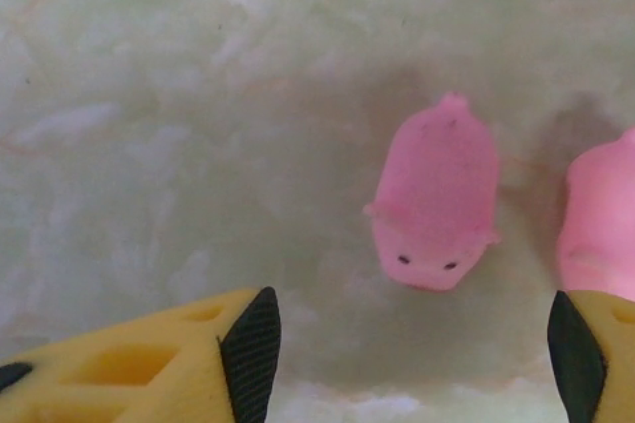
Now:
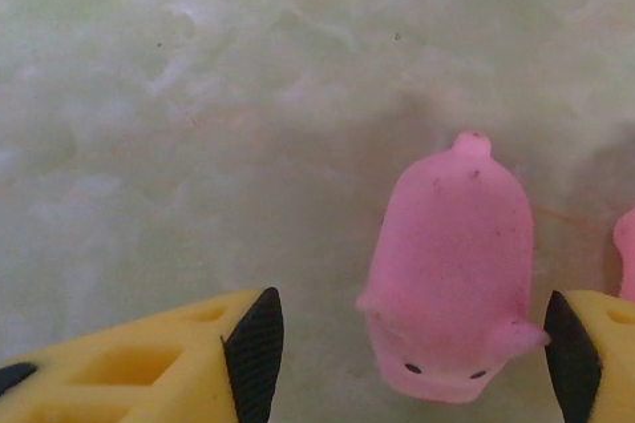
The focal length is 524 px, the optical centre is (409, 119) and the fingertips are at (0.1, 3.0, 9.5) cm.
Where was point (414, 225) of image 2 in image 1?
[406, 158]
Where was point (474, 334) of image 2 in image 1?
[449, 236]
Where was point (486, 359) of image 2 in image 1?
[457, 253]
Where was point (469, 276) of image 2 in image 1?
[446, 196]
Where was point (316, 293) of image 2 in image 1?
[337, 215]
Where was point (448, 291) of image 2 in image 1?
[428, 204]
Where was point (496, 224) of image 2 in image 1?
[468, 160]
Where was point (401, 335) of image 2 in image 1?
[396, 237]
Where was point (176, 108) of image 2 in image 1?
[232, 75]
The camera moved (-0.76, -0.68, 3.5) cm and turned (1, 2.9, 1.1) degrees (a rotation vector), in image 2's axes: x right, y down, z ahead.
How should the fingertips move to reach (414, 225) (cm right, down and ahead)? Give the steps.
Same point in image 1: (406, 158)
Lens distortion: small
With the camera's turn undone = (406, 158) rotated by (-1, -2.9, -1.1) degrees = (380, 168)
Disparity in y = 168 − 225 = -57 px
Pixels from centre = 168 − 119 = 49 px
Depth = (focal length × move down − pixels from centre × move ahead) ÷ disparity = (524 × (-0.68) − 49 × 3.5) ÷ (-57) = (-356.32 − 171.5) ÷ (-57) = -527.82 ÷ (-57) = 9.3 cm
Right of the camera = (x − centre x) × depth ÷ focal length = (414 − 409) × 9.3 ÷ 524 = 0.1 cm
Down from the camera = (y − centre y) × depth ÷ focal length = (225 − 119) × 9.3 ÷ 524 = 1.9 cm
From the fingertips = (right, down, depth) − fingertips = (0.1, 1.9, 9.3) − (0.1, 3.0, 9.5) = (0.0, -1.1, -0.2) cm
Would closing now pinch that exact spot? maybe
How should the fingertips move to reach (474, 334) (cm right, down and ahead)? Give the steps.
Same point in image 1: (449, 236)
Lens distortion: small
With the camera's turn undone = (449, 236) rotated by (-1, -2.9, -1.1) degrees = (425, 245)
Disparity in y = 245 − 334 = -89 px
Pixels from centre = 245 − 119 = 126 px
Depth = (focal length × move down − pixels from centre × move ahead) ÷ disparity = (524 × (-0.68) − 126 × 3.5) ÷ (-89) = (-356.32 − 441) ÷ (-89) = -797.32 ÷ (-89) = 9.0 cm
Right of the camera = (x − centre x) × depth ÷ focal length = (474 − 409) × 9.0 ÷ 524 = 1.1 cm
Down from the camera = (y − centre y) × depth ÷ focal length = (334 − 119) × 9.0 ÷ 524 = 3.7 cm
From the fingertips = (right, down, depth) − fingertips = (1.1, 3.7, 9.0) − (0.1, 3.0, 9.5) = (1.0, 0.7, -0.5) cm
Would closing now pinch that exact spot? yes
